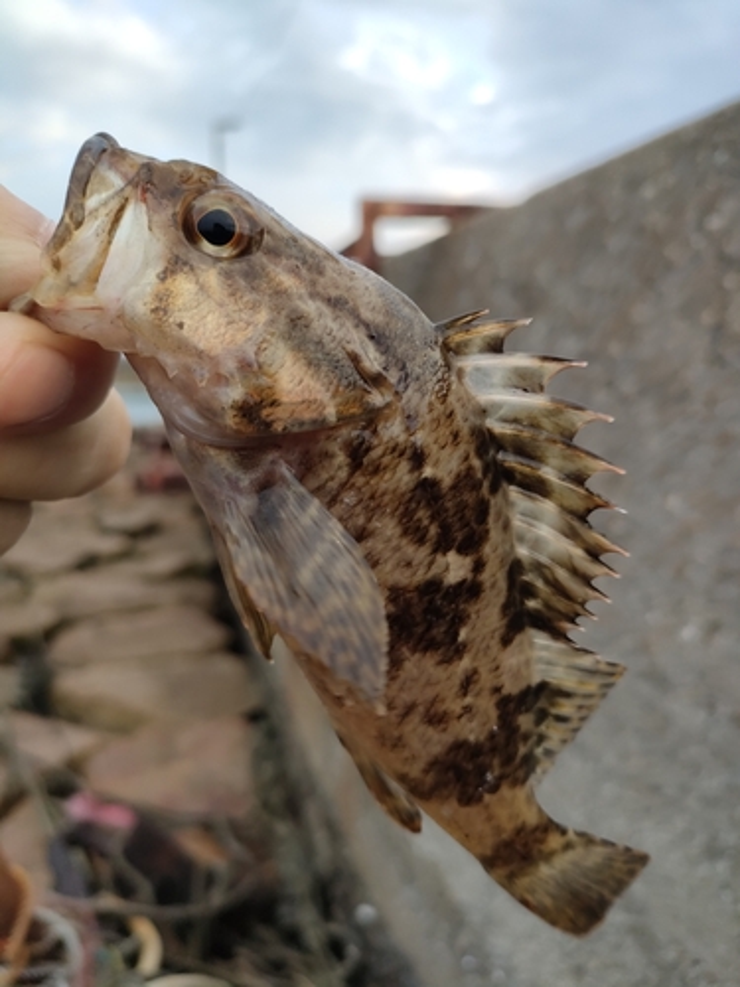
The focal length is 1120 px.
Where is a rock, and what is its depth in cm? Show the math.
Position in the image: (152, 689)
Opposite edges: (52, 697), (247, 683)
Size in the image = sqrt((247 - 52)^2 + (697 - 683)^2) = 196 px
Real size ≈ 35.0 cm
Depth = focal length * real size / size in the image = 1120 * 35.0 / 196 = 200.0 cm
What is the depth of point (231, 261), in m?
0.570
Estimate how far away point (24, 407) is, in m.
0.597
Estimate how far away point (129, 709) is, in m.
1.914
